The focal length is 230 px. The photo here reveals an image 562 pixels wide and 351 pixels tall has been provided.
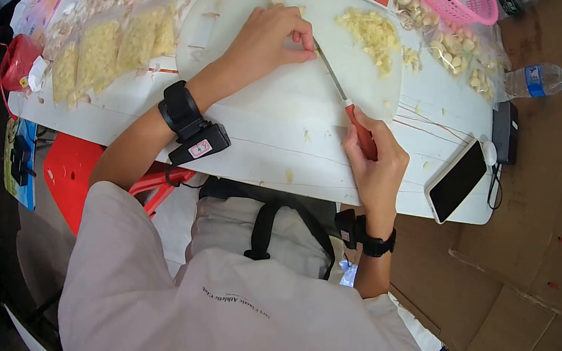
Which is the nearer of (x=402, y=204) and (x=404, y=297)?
(x=402, y=204)

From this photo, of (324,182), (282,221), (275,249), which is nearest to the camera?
(324,182)

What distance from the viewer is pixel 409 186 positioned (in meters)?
0.31

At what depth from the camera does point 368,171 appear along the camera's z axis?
252 mm

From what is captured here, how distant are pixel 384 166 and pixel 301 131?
0.11 metres

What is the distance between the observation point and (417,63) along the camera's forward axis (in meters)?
0.29

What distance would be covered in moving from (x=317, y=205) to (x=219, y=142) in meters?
0.25

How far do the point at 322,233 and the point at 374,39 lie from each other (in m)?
0.34

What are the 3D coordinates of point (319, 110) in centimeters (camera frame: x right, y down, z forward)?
(4.9, -8.3, 28.0)

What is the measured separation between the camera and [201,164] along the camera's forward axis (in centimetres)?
27.7

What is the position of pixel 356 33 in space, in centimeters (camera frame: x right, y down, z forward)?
(10.4, -20.0, 26.6)

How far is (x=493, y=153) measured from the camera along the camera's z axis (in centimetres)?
30.5

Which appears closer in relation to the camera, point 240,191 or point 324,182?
point 324,182

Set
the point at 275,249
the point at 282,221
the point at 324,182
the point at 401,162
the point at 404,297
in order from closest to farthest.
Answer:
1. the point at 401,162
2. the point at 324,182
3. the point at 275,249
4. the point at 282,221
5. the point at 404,297

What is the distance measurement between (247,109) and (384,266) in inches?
12.07

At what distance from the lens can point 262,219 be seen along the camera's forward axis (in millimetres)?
366

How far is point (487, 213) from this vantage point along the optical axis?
341mm

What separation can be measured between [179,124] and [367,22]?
286 mm

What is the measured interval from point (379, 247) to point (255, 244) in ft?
0.61

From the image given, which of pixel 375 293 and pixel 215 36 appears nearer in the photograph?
pixel 215 36

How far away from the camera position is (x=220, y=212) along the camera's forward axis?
0.40m

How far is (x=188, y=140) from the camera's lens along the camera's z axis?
0.772ft

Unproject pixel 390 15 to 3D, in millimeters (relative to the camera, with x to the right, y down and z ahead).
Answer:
(174, -258, 269)
